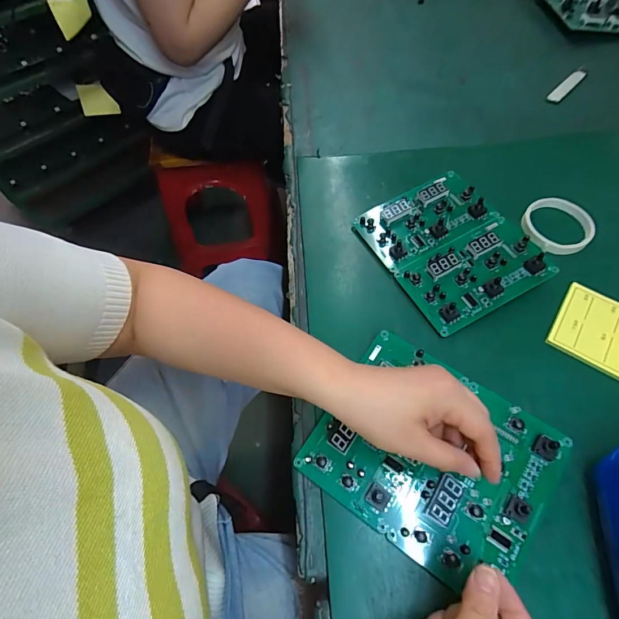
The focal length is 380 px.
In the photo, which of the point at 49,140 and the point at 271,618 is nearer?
the point at 271,618

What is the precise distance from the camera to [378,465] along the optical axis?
35.6 cm

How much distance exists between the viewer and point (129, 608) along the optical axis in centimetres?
19.1

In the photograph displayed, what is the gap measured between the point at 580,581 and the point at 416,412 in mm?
228

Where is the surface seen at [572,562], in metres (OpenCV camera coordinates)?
(0.225, 0.216, 0.329)

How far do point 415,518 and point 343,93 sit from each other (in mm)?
680

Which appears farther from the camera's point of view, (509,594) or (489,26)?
(489,26)

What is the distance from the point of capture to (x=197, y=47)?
718mm

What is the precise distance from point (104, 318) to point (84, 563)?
16.2 centimetres

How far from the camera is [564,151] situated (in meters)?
0.604

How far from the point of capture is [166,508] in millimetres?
232

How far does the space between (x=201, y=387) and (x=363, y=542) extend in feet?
0.892

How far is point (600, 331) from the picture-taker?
1.446ft

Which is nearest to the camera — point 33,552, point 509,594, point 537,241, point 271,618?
point 33,552

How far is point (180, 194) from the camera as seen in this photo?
1.062 metres

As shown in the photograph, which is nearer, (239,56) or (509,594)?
(509,594)

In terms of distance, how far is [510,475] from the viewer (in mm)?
347

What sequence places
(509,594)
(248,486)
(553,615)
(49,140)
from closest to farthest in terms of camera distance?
(509,594), (553,615), (248,486), (49,140)

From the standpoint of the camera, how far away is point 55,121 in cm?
114.7

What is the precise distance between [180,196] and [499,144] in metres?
0.799

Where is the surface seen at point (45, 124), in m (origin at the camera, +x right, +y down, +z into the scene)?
(-0.784, -0.549, 1.143)

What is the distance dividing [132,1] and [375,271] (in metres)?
0.661

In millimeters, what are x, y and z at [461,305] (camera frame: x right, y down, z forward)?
(178, -5, 449)
